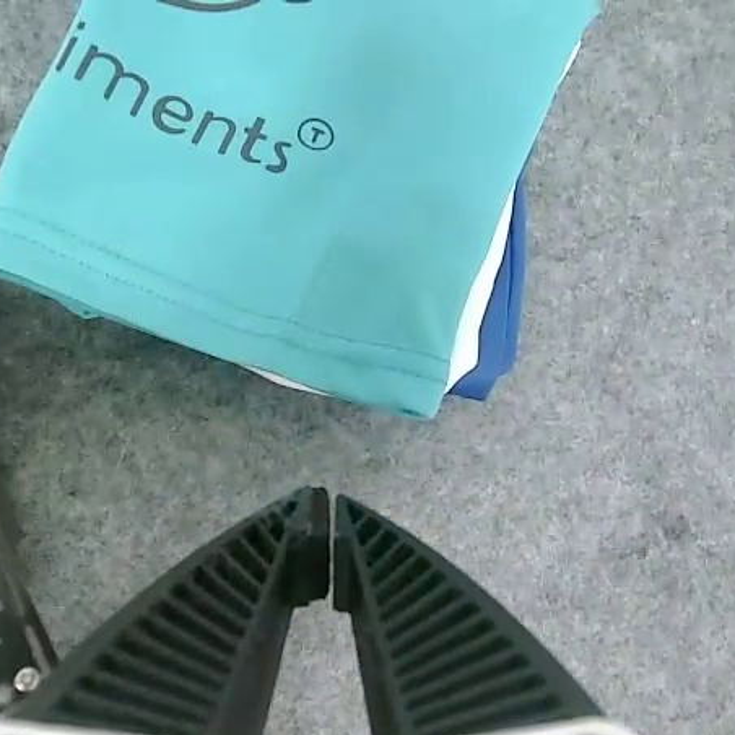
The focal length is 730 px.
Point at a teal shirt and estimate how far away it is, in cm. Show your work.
Pixel: (301, 181)
Edges: (34, 96), (526, 213)
Span in pixels = sqrt((526 - 34)^2 + (213 - 96)^2) = 506 px
Actual span: about 16.9 cm
Depth = focal length * actual span / span in pixels = 730 * 16.9 / 506 = 24.4 cm
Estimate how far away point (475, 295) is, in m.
0.23
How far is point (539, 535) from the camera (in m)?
0.30
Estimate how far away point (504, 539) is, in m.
0.29
